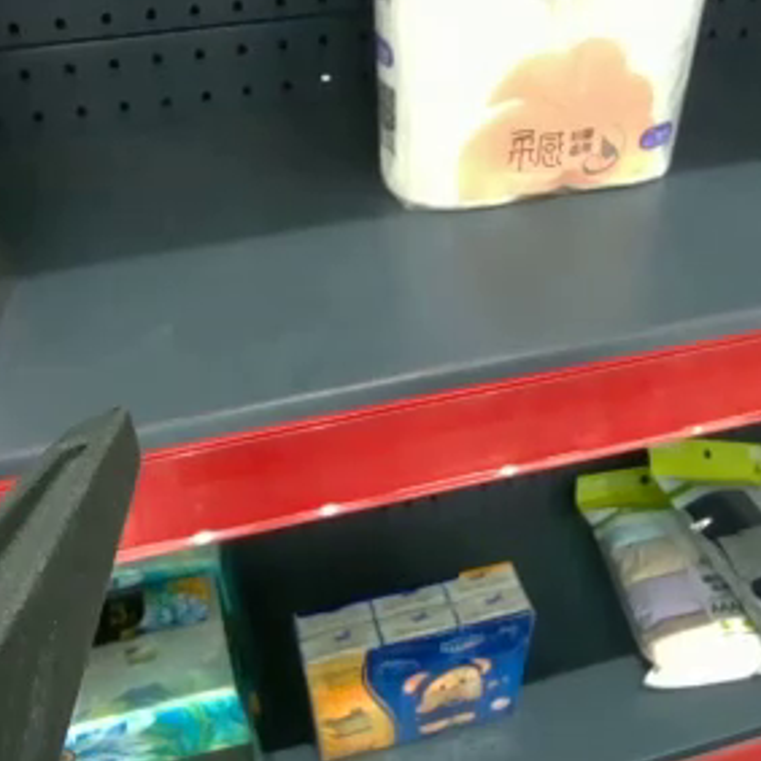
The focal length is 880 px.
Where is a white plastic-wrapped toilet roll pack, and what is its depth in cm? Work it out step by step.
Location: (532, 58)
Endpoints: (381, 90), (684, 90)
Span in pixels = 684 - 381 = 303 px
Physical span: about 15.4 cm
Depth = focal length * physical span / span in pixels = 880 * 15.4 / 303 = 44.7 cm
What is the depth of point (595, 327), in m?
0.370
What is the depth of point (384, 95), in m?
0.438
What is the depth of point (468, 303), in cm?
38.8
